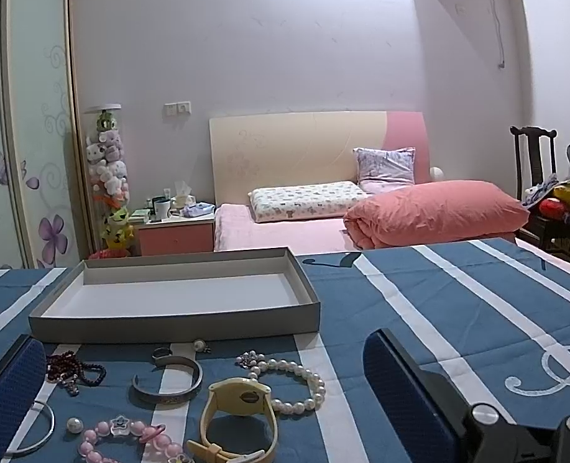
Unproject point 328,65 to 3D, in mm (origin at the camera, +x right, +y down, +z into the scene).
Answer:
(325, -1086, 2378)

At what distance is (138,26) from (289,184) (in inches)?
56.87

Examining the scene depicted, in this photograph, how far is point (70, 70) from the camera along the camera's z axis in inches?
81.22

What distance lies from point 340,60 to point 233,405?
2500mm

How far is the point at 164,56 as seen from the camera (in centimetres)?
219.6

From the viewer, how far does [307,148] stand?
2406mm

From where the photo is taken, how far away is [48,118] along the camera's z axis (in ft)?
5.859

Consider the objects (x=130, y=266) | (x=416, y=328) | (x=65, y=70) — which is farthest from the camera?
(x=65, y=70)

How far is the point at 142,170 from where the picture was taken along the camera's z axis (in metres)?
2.339

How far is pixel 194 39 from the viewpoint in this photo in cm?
220.4

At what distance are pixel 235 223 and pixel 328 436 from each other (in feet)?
5.898

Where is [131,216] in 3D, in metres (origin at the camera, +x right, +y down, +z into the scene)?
(-0.898, -0.088, 2.131)

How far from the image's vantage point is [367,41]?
7.804 ft

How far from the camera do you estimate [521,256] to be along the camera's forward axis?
59.2cm

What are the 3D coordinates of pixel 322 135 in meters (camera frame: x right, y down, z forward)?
(0.255, -0.609, 2.406)

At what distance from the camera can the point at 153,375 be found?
32.6cm

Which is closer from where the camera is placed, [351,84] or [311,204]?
[311,204]

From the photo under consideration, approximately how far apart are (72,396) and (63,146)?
215.2 centimetres

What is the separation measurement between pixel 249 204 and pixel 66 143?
1.217 metres

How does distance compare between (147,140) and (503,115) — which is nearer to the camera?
(147,140)

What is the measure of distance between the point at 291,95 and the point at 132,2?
1236mm

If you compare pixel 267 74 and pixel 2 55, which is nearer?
pixel 2 55

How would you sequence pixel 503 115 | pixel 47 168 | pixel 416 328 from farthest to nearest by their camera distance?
1. pixel 503 115
2. pixel 47 168
3. pixel 416 328
